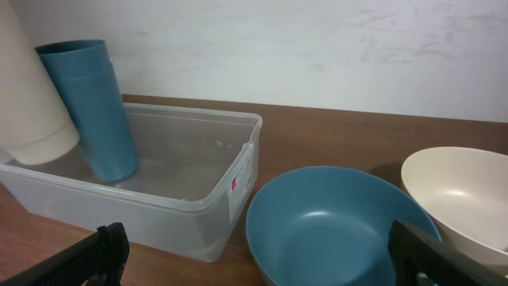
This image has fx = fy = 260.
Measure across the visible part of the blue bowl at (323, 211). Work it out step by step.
Actual size ≈ 16.5 cm
Edge pixels: (246, 226), (435, 226)
Size in the image = 435 - 246 = 189 px
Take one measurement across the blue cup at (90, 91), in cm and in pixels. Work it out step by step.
Actual size ≈ 20.8 cm
Edge pixels: (68, 41), (127, 175)
Size in the image = √((127 - 68)² + (175 - 41)²) = 146 px
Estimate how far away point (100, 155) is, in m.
0.373
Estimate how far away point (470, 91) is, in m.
0.503
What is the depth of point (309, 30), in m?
0.535
